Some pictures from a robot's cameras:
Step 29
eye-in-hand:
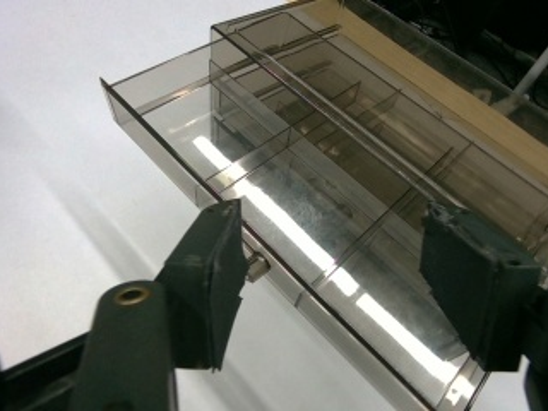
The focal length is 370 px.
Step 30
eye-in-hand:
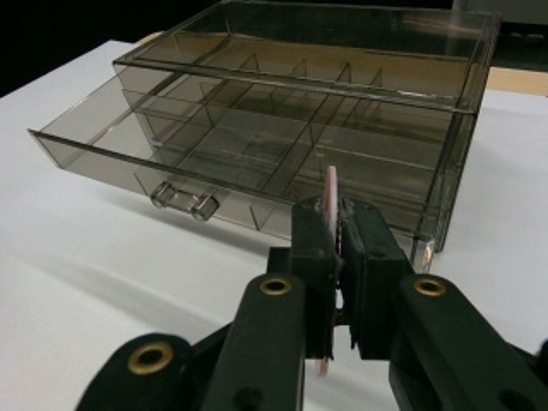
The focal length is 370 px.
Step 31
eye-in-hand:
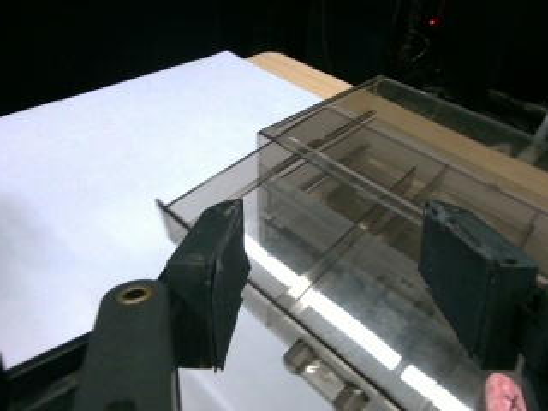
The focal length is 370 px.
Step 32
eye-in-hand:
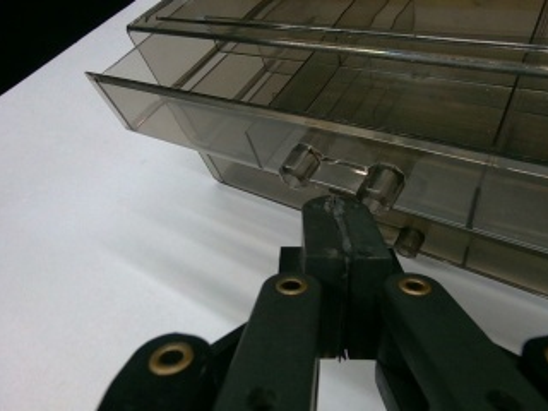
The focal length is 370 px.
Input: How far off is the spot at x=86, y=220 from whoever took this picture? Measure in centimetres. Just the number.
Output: 25.5
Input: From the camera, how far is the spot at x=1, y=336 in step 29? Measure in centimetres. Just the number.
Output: 21.1
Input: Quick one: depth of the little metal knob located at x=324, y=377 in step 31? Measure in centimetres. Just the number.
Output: 14.0
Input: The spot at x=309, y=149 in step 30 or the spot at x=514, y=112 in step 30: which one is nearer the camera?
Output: spot at x=309, y=149 in step 30
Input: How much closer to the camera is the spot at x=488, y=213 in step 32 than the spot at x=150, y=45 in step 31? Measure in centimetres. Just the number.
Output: 112.6
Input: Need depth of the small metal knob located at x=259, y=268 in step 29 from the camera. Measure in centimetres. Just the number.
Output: 16.2
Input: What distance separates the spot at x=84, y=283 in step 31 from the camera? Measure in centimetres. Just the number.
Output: 26.7
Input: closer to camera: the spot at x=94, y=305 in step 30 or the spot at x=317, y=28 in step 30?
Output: spot at x=94, y=305 in step 30
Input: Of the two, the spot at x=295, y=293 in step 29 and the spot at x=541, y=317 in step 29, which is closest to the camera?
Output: spot at x=541, y=317 in step 29
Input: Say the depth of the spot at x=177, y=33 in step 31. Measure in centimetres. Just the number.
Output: 125.3
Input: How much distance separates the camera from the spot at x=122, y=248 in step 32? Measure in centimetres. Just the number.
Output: 22.9
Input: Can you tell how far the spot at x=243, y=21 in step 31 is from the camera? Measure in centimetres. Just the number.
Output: 136.5
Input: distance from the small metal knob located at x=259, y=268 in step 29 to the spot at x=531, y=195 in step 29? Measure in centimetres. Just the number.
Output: 19.3
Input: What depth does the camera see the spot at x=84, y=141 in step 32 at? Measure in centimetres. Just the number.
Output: 31.5
